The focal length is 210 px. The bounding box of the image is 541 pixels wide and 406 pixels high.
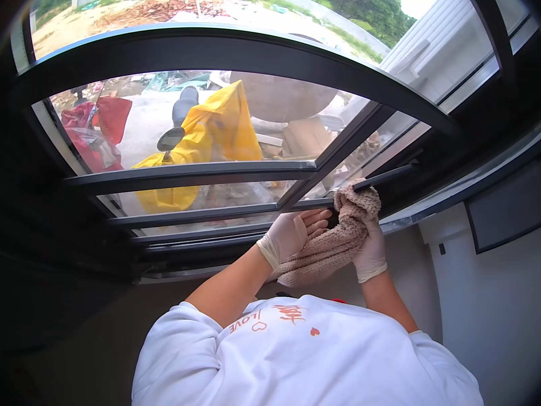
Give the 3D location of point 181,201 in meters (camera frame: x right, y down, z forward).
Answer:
(-0.377, -0.005, 0.827)

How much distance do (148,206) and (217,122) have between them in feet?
1.73

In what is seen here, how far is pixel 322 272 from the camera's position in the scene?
0.37 meters

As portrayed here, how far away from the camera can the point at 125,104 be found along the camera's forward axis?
3.131ft

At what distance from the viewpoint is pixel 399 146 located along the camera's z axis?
0.29 meters

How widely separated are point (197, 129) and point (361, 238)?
35.95 inches

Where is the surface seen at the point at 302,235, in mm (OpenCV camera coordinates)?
(64, 65, 413)

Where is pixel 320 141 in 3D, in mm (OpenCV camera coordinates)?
(472, -584, 1878)

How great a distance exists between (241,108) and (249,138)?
275mm

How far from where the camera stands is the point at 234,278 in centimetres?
32.1

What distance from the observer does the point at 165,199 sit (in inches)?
30.71

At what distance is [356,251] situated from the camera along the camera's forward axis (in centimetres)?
33.6

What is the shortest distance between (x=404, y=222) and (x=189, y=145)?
193.9 cm

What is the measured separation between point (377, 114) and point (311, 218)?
0.30 meters

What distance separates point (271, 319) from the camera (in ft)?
0.69

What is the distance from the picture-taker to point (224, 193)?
1.27m

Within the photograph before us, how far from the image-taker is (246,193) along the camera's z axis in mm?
1251
